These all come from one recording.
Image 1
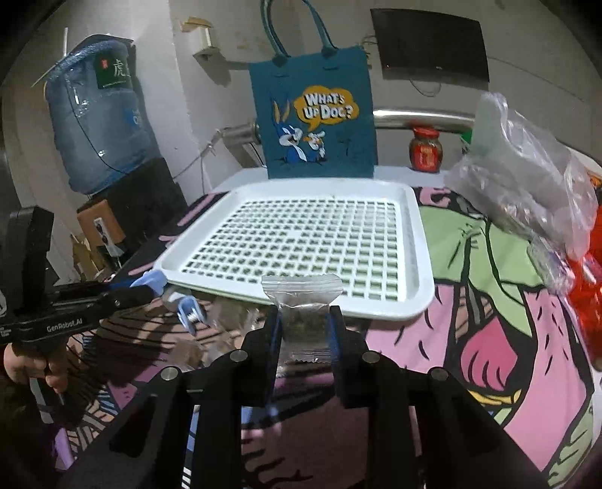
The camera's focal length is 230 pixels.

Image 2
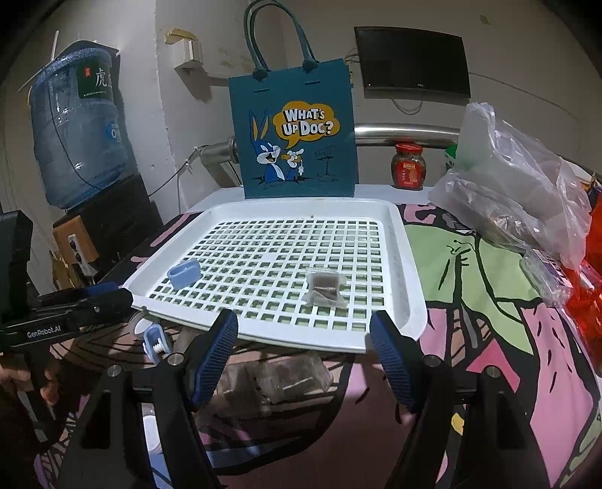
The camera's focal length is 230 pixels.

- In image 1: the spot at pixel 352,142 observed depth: 17.7 inches.
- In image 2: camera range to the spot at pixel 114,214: 15.8 inches.
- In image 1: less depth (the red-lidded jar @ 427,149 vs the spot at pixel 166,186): The red-lidded jar @ 427,149.
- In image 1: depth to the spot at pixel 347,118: 16.7 inches.
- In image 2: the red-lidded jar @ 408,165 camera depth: 17.5 inches.
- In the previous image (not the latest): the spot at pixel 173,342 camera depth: 8.1 inches.
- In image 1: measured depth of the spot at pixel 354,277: 8.9 inches.
